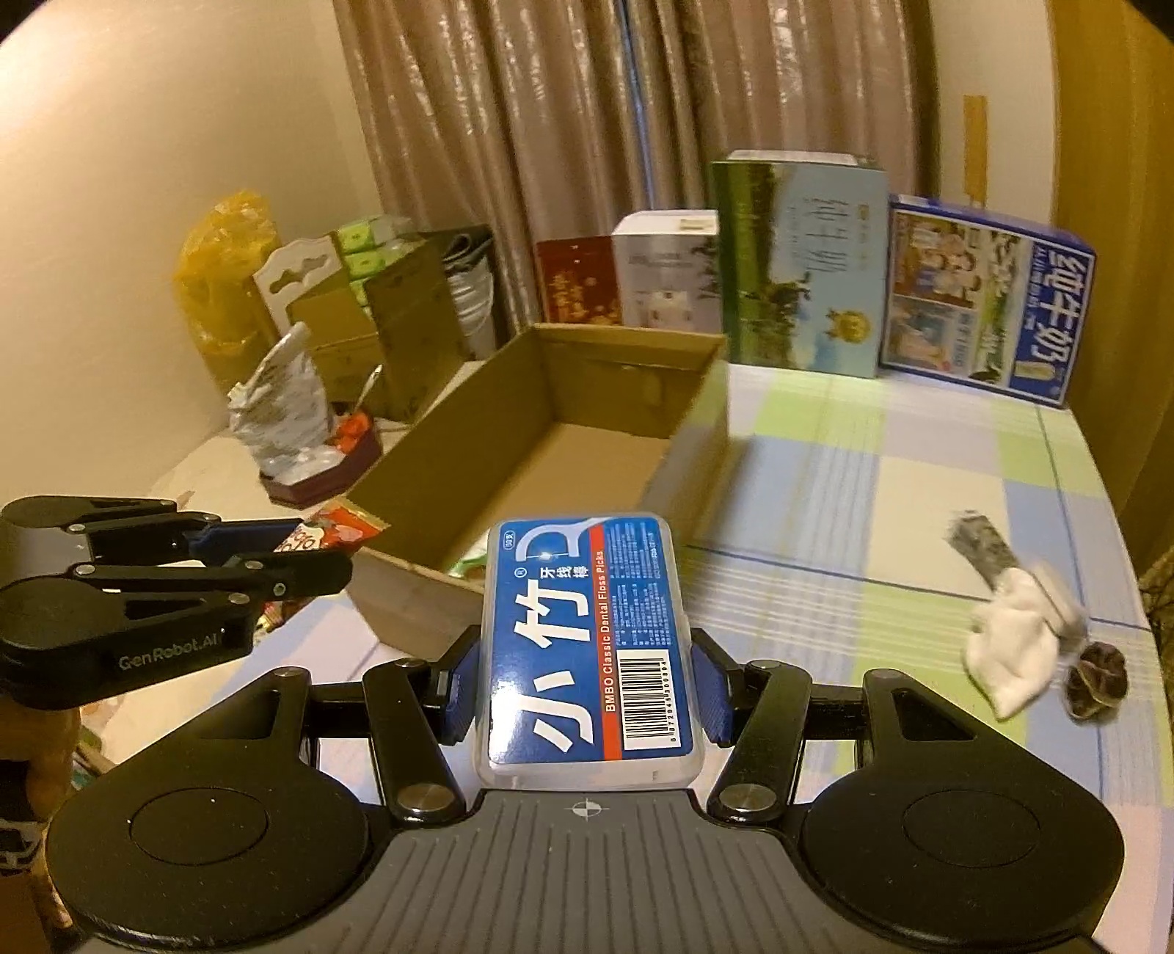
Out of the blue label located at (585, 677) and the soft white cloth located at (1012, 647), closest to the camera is the blue label.
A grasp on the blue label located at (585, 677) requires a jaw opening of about 42 mm.
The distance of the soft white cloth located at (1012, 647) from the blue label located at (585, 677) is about 357 mm.
